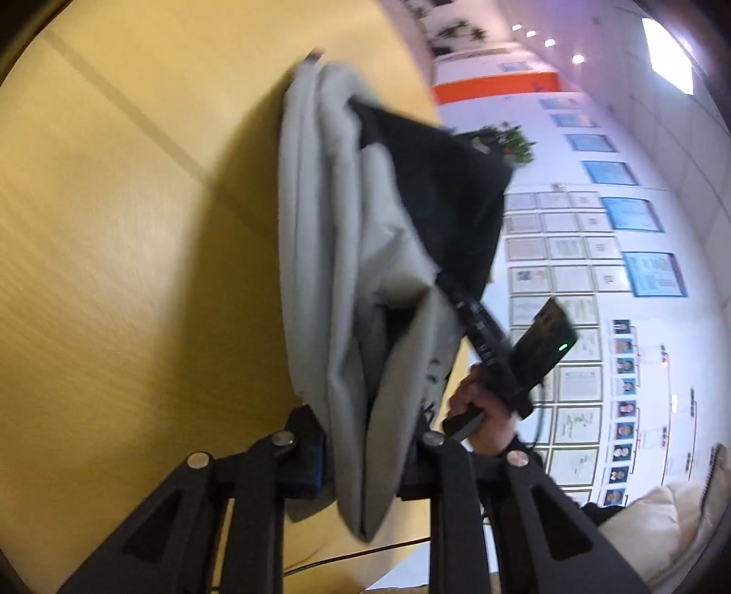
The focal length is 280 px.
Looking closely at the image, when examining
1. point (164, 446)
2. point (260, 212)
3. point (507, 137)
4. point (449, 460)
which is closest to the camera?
point (449, 460)

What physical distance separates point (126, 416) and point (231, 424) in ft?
0.187

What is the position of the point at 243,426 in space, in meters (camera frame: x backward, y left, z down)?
(-0.132, 0.059, 0.062)

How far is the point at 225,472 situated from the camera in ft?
0.212

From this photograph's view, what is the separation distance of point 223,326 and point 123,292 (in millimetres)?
54

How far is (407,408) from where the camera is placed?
3.09 inches

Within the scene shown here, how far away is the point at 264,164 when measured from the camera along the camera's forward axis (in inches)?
5.65

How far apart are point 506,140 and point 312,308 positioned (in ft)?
9.708

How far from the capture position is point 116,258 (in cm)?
7.8

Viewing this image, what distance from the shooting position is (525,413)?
221mm

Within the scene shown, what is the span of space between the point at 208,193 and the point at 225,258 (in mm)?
34

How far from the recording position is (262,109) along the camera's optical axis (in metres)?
0.137

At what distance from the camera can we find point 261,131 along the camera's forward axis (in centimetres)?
13.8

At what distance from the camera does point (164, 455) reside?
0.092 m

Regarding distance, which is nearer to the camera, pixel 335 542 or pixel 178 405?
pixel 178 405

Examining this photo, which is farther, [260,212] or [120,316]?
[260,212]

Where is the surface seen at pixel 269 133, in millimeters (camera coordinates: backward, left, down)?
(-144, 53, -111)
